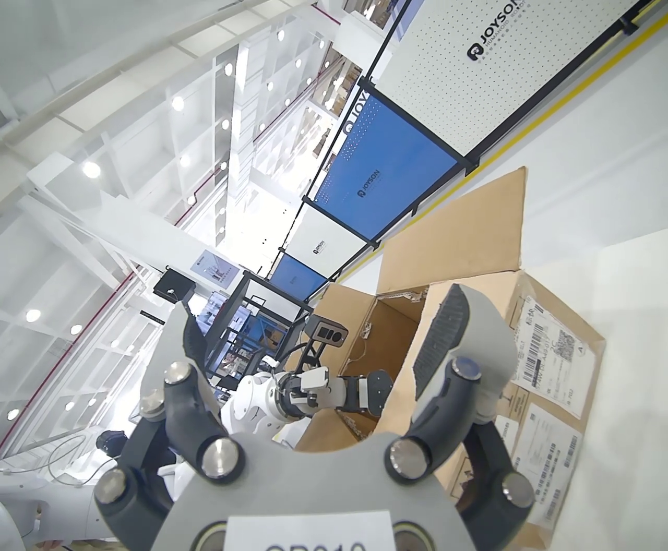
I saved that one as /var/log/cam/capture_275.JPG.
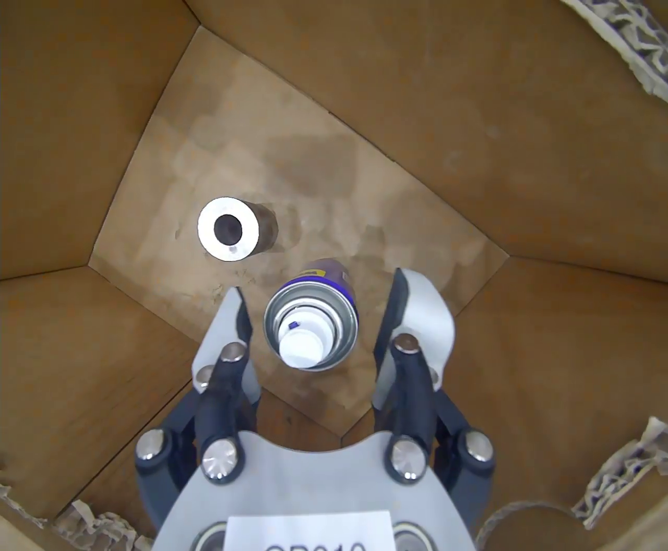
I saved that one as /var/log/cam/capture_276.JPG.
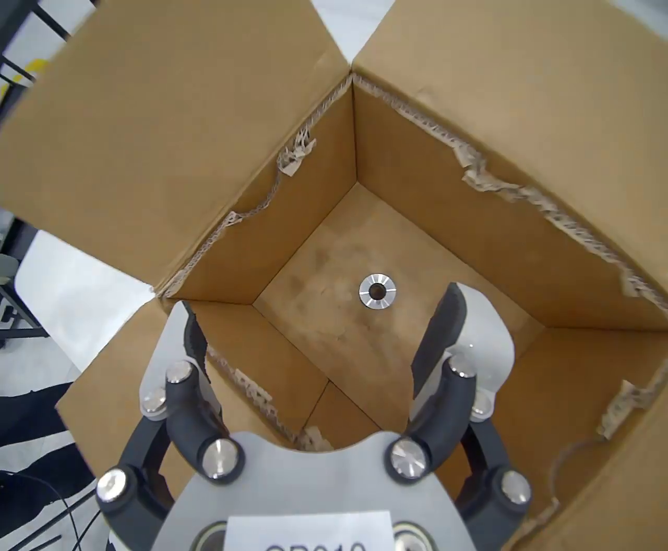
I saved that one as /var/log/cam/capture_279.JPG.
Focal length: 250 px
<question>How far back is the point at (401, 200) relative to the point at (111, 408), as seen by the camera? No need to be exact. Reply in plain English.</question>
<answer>The front-to-back separation from the point at (111, 408) back to the point at (401, 200) is 13 cm.</answer>
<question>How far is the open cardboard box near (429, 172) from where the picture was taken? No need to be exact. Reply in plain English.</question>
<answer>In this image, the depth of the open cardboard box near (429, 172) is roughly 22 cm.</answer>
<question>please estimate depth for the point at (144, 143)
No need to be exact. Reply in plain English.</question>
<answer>The point at (144, 143) lies at roughly 15 cm from the camera.</answer>
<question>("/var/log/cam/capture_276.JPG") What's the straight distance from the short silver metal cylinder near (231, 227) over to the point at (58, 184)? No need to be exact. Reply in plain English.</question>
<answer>A string stretched from the short silver metal cylinder near (231, 227) to the point at (58, 184) would measure 12 cm.</answer>
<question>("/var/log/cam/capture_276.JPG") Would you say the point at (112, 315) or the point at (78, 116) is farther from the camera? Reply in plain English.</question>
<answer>Comparing the point at (112, 315) with the point at (78, 116), the object at greater depth is the point at (112, 315).</answer>
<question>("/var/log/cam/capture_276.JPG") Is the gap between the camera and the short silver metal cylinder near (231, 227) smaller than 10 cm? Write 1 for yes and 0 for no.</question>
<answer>0</answer>
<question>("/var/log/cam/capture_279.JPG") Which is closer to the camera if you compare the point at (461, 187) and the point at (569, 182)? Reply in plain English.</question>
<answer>Looking at the point at (461, 187) and the point at (569, 182), what sits nearer the lens is the point at (569, 182).</answer>
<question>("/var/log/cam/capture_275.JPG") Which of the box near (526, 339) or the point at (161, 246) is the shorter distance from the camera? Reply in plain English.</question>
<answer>Between the point at (161, 246) and the box near (526, 339), the nearer to the camera turns out to be the box near (526, 339).</answer>
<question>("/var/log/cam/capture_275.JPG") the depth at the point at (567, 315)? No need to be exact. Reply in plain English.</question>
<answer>The distance between the lens and the point at (567, 315) is 26 cm.</answer>
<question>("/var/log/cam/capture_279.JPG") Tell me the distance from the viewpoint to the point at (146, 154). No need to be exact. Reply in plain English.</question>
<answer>Looking through the camera, the point at (146, 154) is about 15 cm away.</answer>
